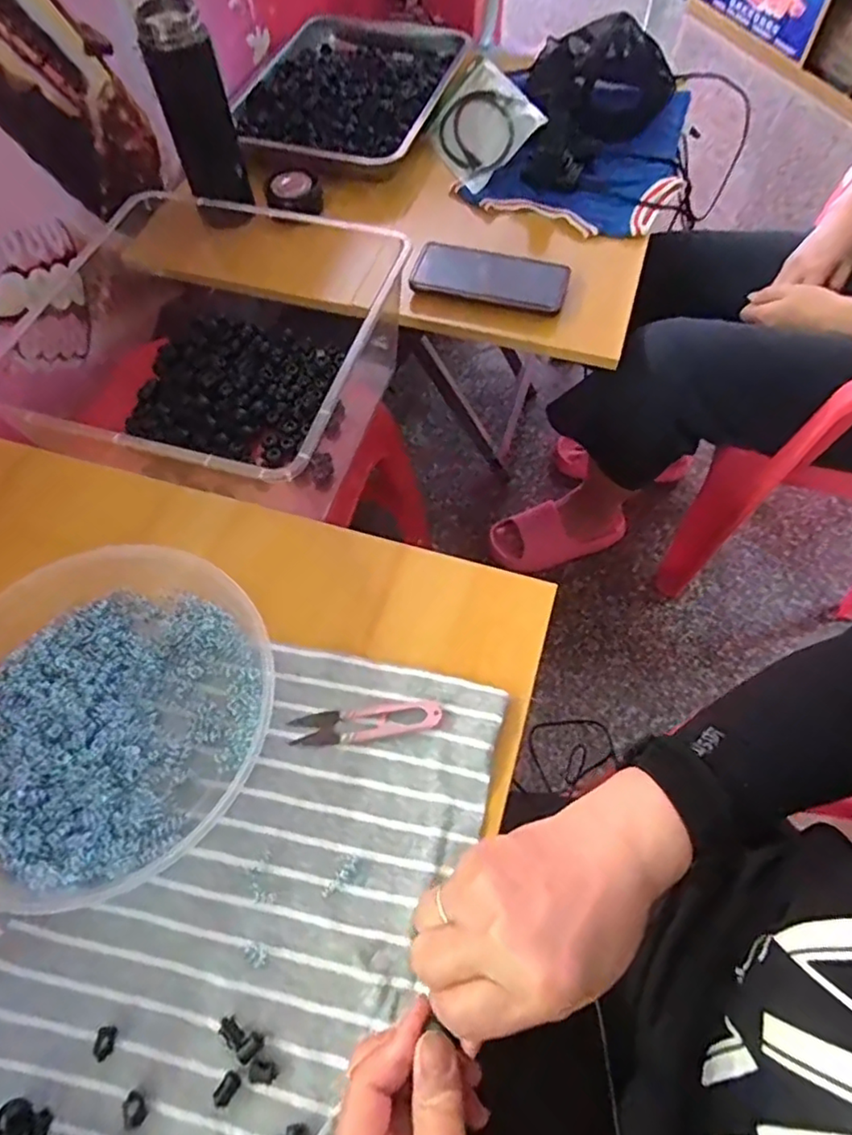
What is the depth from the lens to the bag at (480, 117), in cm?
76.8
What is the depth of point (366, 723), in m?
0.40
